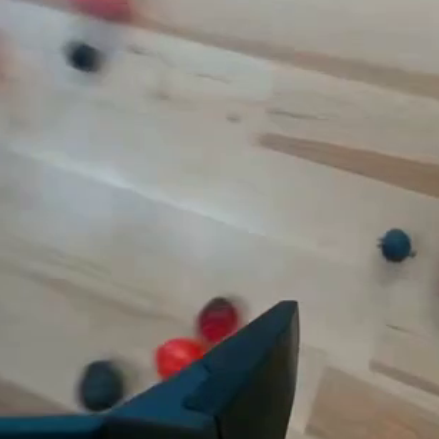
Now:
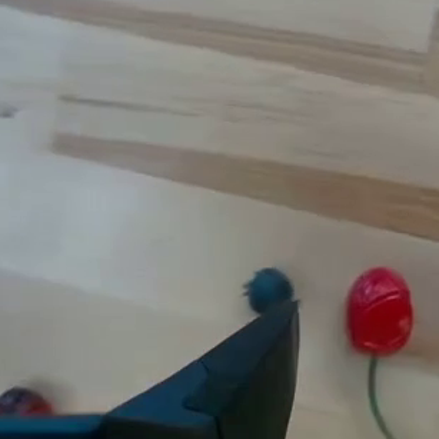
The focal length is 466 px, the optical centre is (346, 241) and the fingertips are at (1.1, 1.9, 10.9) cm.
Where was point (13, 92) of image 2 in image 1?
[239, 106]
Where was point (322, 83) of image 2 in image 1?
out of view
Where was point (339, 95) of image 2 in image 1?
out of view
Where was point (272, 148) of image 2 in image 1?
[407, 150]
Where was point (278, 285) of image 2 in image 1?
[402, 240]
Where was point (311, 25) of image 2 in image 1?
out of view
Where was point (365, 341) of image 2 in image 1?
out of view
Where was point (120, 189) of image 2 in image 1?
[303, 172]
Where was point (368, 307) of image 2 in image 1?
out of view
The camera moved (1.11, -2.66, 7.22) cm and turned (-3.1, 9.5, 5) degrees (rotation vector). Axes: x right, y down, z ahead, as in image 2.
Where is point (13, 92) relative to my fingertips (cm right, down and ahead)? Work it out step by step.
In image 1: (239, 106)
Lens distortion: small
With the camera's turn undone = (239, 106) rotated by (3.1, -9.5, -5) degrees = (137, 84)
Shift in x = 137 - 13 = 124 px
Pixels from centre = 137 - 346 = -209 px
Depth = (focal length * move right - pixels from centre * move ahead) / shift = (466 * 1.11 - (-209) * 7.22) / 124 = (517.26 - (-1508.98)) / 124 = 2026.24 / 124 = 16.3 cm
Right of the camera ~ -11.8 cm
Down from the camera ~ -5.3 cm
Offset = (right, down, depth) - fingertips = (-11.8, -5.3, 16.3) - (1.1, 1.9, 10.9) = (-12.9, -7.2, 5.4) cm
Between the fingers? no
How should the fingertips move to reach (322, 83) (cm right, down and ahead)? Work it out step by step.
In image 1: out of view, so can't triangulate
Depth ~ 14.7 cm
Right of the camera = (x - centre x) * depth / focal length = (322 - 346) * 14.7 / 466 = -0.8 cm
Down from the camera = (y - centre y) * depth / focal length = (83 - 241) * 14.7 / 466 = -5.0 cm
Offset = (right, down, depth) - fingertips = (-0.8, -5.0, 14.7) - (1.1, 1.9, 10.9) = (-1.9, -6.9, 3.8) cm
Between the fingers? no
